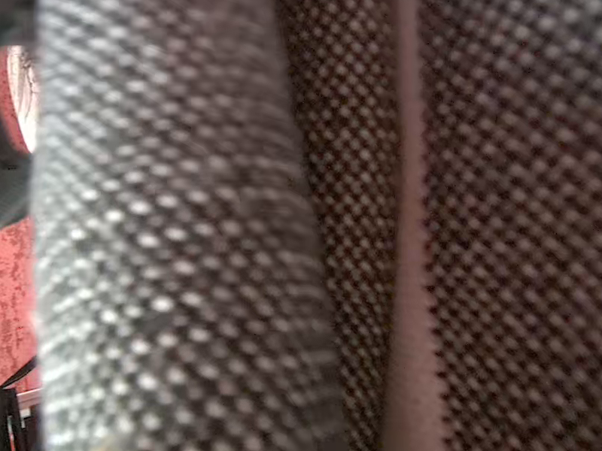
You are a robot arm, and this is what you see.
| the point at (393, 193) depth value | 6.6cm |
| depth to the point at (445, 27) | 6.2cm |
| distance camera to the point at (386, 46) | 6.5cm |
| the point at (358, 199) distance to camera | 6.4cm |
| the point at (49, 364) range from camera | 5.1cm |
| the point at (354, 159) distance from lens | 6.4cm |
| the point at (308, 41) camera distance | 6.4cm |
